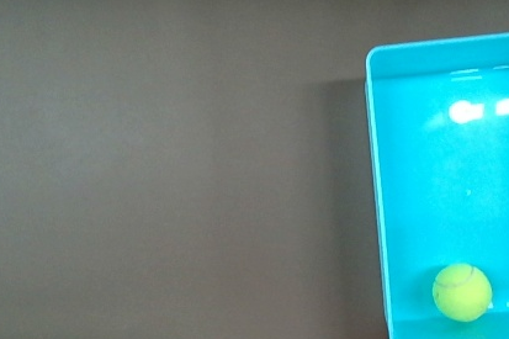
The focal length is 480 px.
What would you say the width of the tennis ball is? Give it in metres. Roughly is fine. approx. 0.07m
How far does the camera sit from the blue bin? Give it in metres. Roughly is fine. approx. 0.58m
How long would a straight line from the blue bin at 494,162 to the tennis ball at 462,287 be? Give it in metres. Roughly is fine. approx. 0.16m
